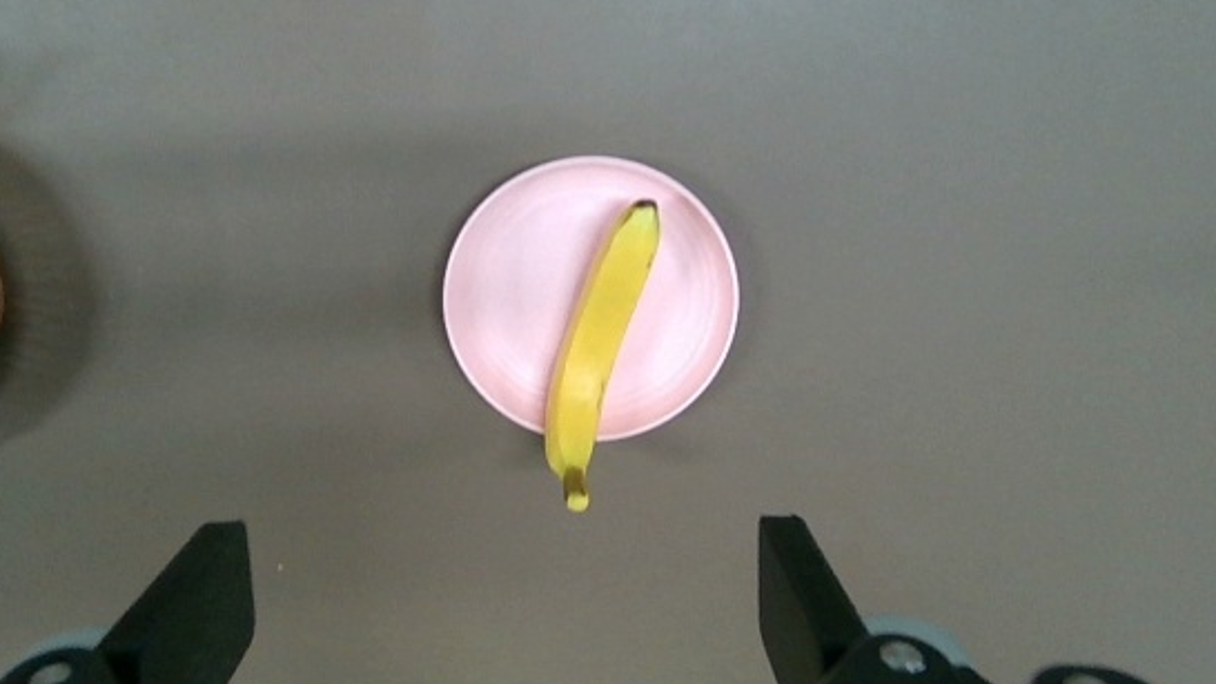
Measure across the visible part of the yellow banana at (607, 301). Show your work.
Real size ≈ 19.3 cm
Opposite edges: (560, 478), (634, 205)
Size in the image = sqrt((634 - 560)^2 + (478 - 205)^2) = 283 px
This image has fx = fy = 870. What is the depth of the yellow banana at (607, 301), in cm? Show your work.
Depth = focal length * real size / size in the image = 870 * 19.3 / 283 = 59.3 cm
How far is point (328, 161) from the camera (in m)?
0.58
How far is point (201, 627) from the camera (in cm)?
12.9
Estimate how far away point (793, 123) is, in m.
0.57
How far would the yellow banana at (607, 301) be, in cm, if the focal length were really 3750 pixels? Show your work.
Depth = focal length * real size / size in the image = 3750 * 19.3 / 283 = 255.7 cm
